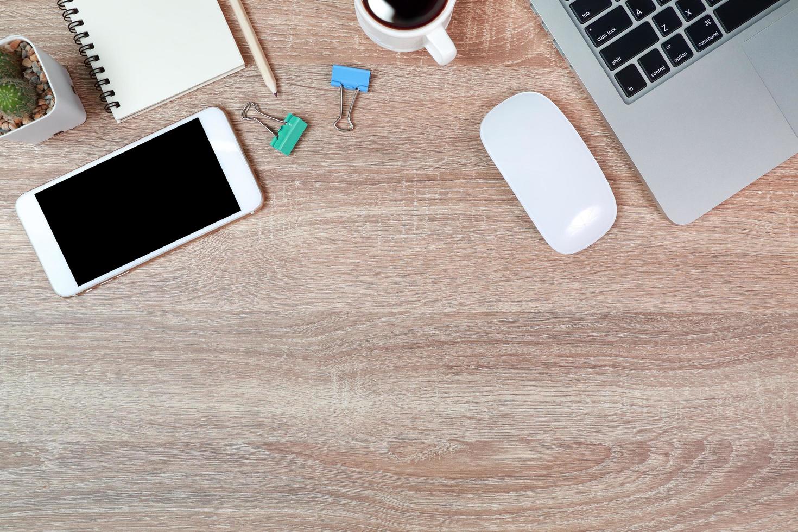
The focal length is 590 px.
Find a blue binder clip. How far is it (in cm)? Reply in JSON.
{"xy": [349, 84], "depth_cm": 40.5}
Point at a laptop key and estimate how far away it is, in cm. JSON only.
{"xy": [629, 45], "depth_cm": 38.1}
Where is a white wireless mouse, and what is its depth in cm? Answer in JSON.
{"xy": [550, 171], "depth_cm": 39.1}
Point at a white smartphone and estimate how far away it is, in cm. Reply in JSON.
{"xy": [139, 201], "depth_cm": 40.9}
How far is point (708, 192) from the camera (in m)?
0.398
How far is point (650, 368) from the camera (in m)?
0.424
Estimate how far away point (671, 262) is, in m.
0.418
